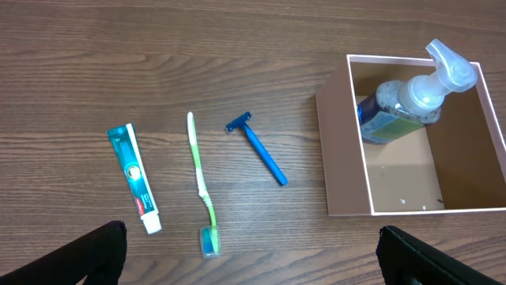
After the wrist spins the camera 180 degrees about its viewing axis, where does the toothpaste tube appear, left or right? Right
If the toothpaste tube were pushed to the right in the image, would it end up nearer the photo's centre? Yes
